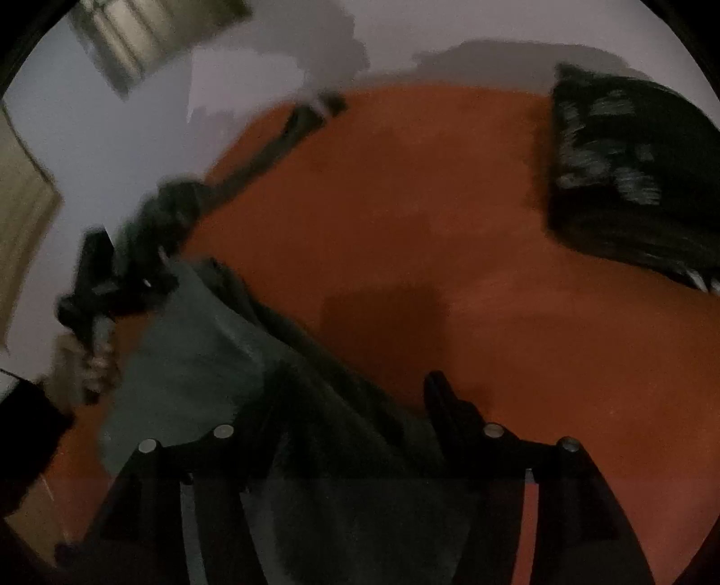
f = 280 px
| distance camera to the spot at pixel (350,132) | 38.7cm |
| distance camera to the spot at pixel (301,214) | 32.4cm |
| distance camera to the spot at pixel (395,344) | 19.3cm |
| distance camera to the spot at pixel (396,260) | 23.1cm |
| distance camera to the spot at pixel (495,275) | 19.0cm |
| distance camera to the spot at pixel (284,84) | 68.9cm |
